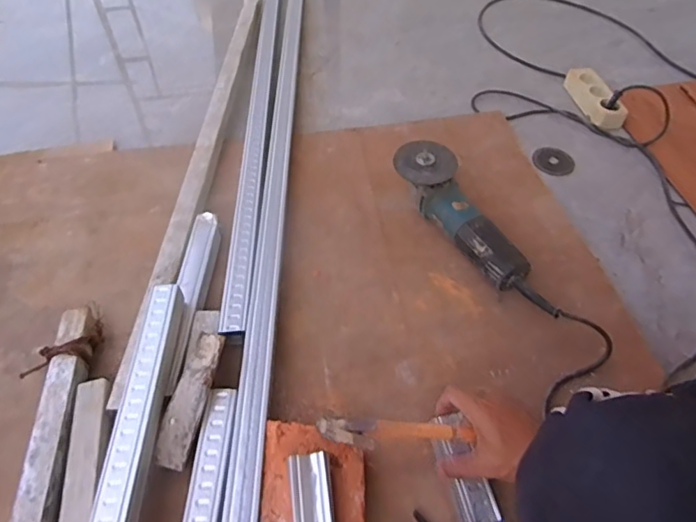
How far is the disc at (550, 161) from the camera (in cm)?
95.0
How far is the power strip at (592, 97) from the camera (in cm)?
104.2
